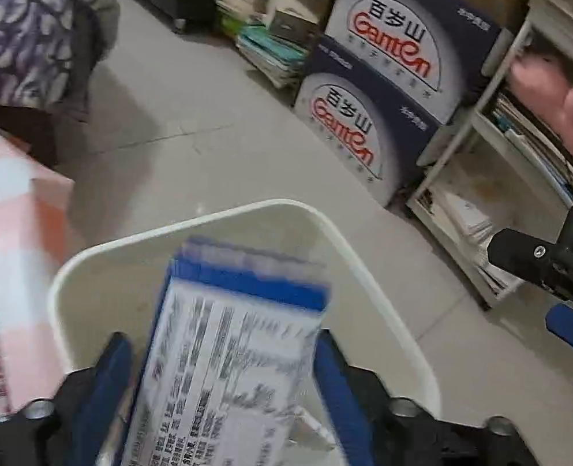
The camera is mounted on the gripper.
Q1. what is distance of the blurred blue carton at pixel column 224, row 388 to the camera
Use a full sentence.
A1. From the viewpoint of this photo, the blurred blue carton at pixel column 224, row 388 is 0.103 meters away.

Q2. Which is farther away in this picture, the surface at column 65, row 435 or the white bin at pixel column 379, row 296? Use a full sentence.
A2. Of the two, the surface at column 65, row 435 and the white bin at pixel column 379, row 296, the farther is the white bin at pixel column 379, row 296.

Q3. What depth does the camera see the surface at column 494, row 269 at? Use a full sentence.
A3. From the lens, the surface at column 494, row 269 is about 0.688 meters away.

